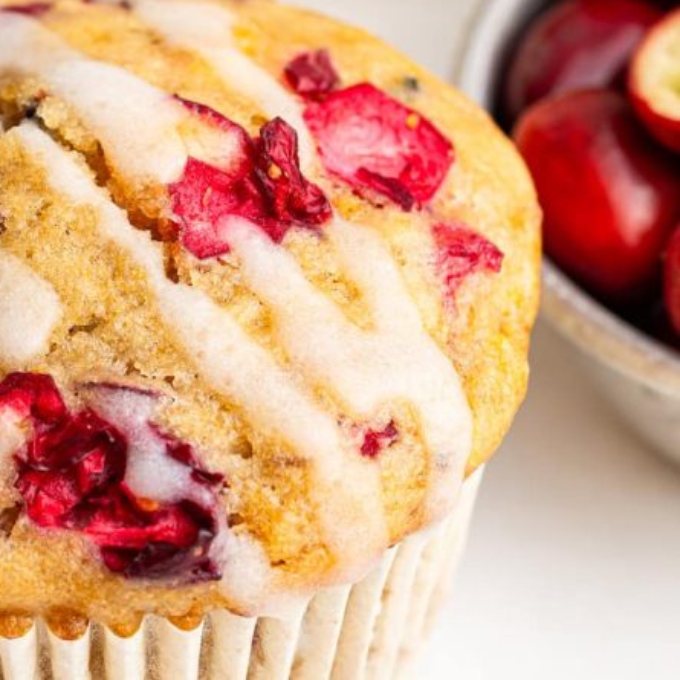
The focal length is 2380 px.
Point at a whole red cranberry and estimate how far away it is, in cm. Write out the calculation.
Location: (576, 46)
Edge pixels: (506, 92), (647, 2)
Apparent span = √((647 − 506)² + (92 − 2)²) = 167 px
Real span ≈ 1.7 cm
Distance = focal length × real span / apparent span = 2380 × 1.7 / 167 = 24.2 cm
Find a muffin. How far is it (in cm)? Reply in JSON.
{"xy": [93, 335], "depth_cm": 18.3}
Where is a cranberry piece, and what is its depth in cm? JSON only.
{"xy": [100, 486], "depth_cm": 17.7}
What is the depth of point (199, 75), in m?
0.198
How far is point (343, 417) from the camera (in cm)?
18.0
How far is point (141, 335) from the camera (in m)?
0.183
